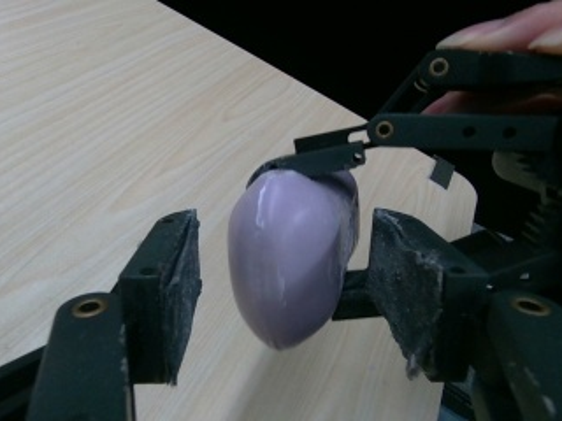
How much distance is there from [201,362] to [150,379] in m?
0.163

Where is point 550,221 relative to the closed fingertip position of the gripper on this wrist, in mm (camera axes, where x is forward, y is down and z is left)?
(8, -4, -80)

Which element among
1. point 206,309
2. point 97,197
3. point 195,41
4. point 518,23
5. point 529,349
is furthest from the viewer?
point 195,41

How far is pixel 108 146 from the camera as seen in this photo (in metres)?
0.301

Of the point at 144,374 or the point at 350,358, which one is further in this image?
the point at 350,358

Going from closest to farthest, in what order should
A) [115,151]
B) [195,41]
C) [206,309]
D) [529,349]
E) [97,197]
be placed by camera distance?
[529,349] < [206,309] < [97,197] < [115,151] < [195,41]

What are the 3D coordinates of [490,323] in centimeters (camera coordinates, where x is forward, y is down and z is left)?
(6.7, 1.9, -3.5)

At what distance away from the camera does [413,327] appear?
0.080m

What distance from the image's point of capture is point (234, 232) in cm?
10.6

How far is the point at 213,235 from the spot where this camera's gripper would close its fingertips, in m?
0.176

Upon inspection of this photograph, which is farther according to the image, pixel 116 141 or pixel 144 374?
pixel 116 141

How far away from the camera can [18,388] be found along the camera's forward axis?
60 mm

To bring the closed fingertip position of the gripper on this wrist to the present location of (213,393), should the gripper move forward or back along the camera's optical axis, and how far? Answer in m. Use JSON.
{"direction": "forward", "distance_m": 0.100}

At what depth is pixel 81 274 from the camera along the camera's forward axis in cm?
23.0

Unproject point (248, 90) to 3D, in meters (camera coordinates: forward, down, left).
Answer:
(0.416, -0.132, 0.036)

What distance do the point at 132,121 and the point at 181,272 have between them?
0.938 feet

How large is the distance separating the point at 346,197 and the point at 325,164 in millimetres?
17

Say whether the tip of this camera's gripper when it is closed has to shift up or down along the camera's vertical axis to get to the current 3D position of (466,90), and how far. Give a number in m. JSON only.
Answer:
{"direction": "up", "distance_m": 0.046}

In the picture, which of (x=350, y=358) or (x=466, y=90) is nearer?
(x=466, y=90)

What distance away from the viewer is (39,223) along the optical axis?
24.1 centimetres

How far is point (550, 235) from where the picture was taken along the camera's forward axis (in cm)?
12.1

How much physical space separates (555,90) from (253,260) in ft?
0.321

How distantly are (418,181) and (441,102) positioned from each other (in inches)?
11.59

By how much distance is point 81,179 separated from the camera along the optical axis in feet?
0.896

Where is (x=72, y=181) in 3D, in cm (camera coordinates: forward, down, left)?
(27.0, -2.1, 15.3)

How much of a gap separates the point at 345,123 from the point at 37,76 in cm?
31.1

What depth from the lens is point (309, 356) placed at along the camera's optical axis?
0.248m
